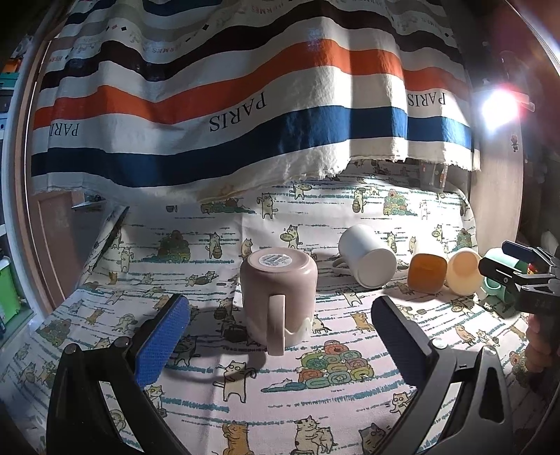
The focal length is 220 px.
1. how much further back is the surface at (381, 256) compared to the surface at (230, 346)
It's 90 mm deeper.
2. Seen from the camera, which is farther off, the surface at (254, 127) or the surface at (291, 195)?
The surface at (291, 195) sits farther back.
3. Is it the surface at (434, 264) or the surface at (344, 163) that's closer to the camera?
Looks like the surface at (434, 264).
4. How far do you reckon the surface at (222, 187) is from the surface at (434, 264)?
Best guess: 370 mm.
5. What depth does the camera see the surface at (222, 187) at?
Somewhere near 342 mm.
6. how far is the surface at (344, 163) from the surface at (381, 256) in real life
I get 166 mm.
